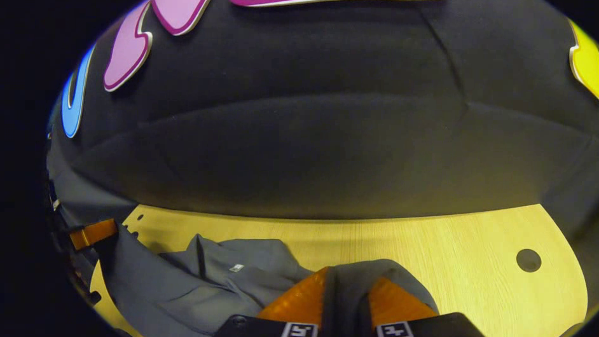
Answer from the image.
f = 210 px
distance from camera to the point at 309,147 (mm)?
197mm
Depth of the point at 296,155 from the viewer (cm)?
20.8cm
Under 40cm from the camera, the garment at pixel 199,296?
yes
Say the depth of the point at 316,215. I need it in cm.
31.4cm
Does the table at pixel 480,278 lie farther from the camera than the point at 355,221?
no
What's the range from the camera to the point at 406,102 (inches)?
5.4in
